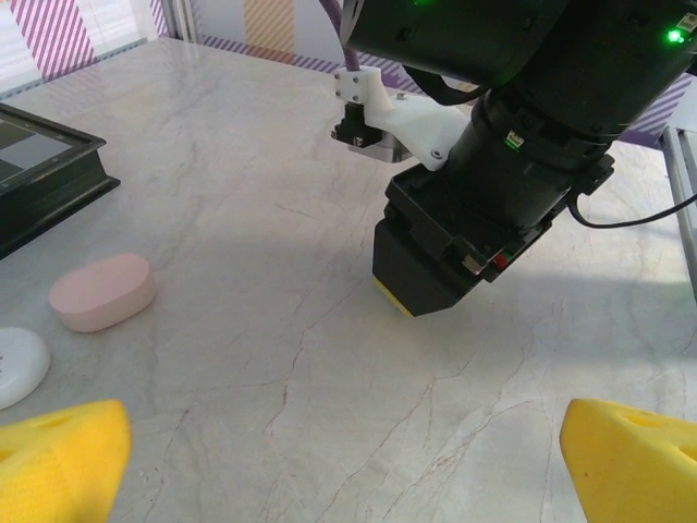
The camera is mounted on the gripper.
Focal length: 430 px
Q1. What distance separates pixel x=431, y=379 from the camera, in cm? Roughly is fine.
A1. approx. 26 centimeters

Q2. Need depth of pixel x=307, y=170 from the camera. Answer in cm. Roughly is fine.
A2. approx. 41 centimeters

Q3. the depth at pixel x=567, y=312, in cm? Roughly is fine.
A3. approx. 30 centimeters

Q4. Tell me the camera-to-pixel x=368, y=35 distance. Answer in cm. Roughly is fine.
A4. approx. 13 centimeters

